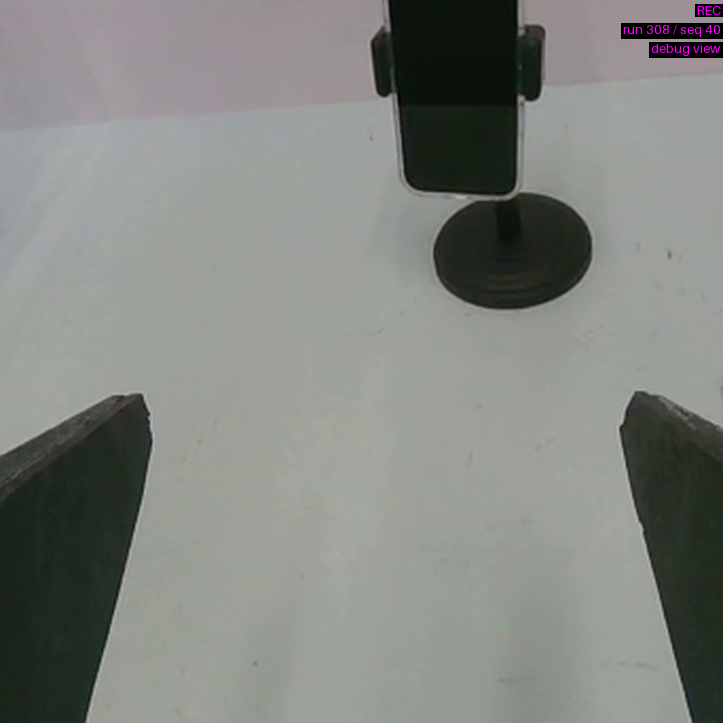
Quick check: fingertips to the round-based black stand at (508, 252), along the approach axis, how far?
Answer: About 31.5 centimetres.
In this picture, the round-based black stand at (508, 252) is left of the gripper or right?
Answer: I'd say right.
